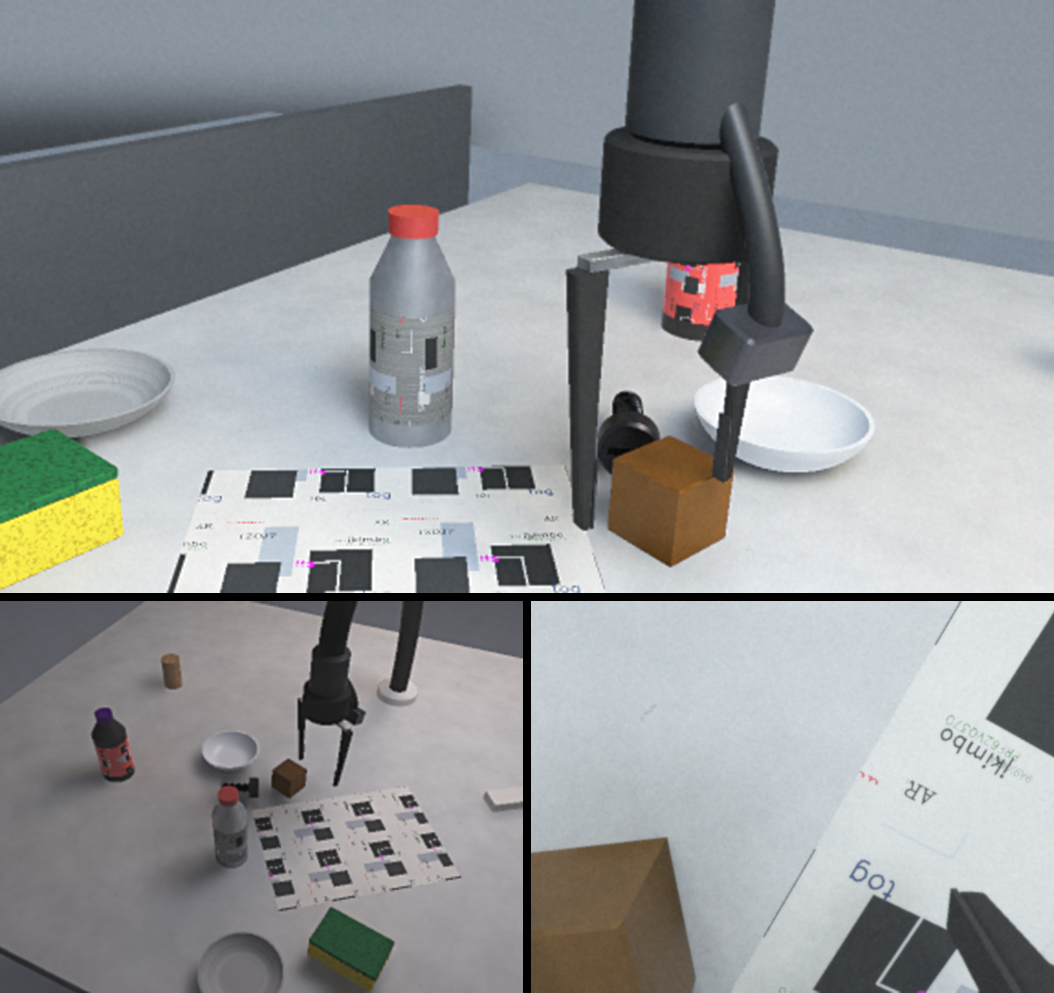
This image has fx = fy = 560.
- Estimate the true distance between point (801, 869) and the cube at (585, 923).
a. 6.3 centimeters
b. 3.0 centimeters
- a.
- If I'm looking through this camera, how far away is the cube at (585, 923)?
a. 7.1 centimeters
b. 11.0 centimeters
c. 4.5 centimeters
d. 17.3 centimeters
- b.
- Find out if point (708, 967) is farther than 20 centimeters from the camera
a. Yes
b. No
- b.
